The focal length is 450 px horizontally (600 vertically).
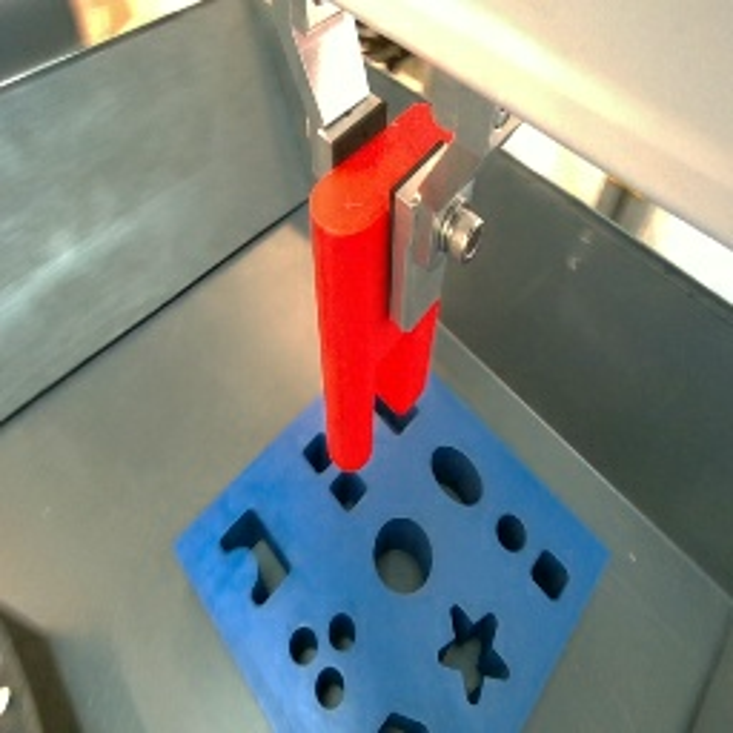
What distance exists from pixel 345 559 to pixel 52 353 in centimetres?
34.3

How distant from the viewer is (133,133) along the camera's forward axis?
1.504 feet

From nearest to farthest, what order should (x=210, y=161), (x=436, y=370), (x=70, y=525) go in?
1. (x=70, y=525)
2. (x=436, y=370)
3. (x=210, y=161)

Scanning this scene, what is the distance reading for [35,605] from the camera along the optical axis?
13.94 inches

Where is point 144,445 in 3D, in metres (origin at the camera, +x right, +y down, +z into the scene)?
(-0.203, 0.056, 0.422)

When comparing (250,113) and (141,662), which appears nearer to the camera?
(141,662)

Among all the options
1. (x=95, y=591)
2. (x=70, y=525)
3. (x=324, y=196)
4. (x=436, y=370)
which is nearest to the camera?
(x=324, y=196)

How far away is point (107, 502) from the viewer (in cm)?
39.5

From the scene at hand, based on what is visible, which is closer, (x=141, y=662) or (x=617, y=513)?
(x=141, y=662)

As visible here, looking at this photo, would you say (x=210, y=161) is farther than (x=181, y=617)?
Yes

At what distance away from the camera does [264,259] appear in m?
0.54

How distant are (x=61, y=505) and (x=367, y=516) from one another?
0.28 m

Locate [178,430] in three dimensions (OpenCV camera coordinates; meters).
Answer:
(-0.173, 0.047, 0.429)

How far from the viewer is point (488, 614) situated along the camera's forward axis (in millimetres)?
311

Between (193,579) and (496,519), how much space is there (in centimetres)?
22.6

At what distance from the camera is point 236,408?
442mm

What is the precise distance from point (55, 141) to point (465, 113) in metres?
0.47

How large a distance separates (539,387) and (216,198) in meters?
0.39

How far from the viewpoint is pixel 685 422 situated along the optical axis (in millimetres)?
350

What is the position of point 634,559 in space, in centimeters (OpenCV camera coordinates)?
(23.5, 12.4, 37.7)

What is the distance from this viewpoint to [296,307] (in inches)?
19.89

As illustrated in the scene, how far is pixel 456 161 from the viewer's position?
0.10 m

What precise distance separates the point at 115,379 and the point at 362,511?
11.28 inches
